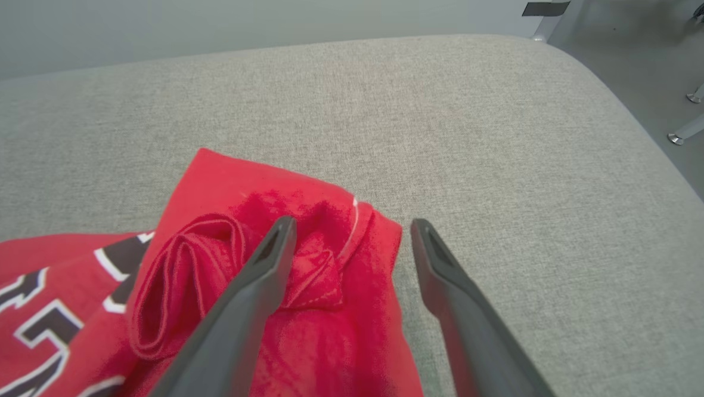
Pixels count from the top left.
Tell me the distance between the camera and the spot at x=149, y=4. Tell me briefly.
Depth: 36.7 centimetres.
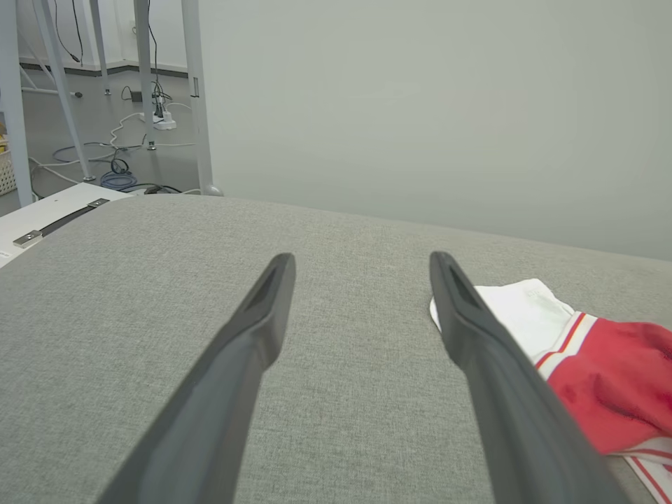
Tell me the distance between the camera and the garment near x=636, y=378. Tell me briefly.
Depth: 23.9 centimetres.
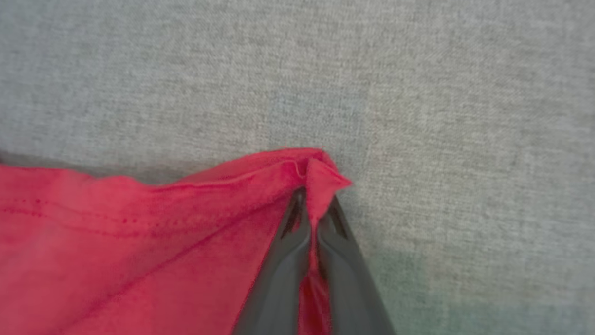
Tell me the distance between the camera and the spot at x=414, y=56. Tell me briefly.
Depth: 11.1 centimetres.
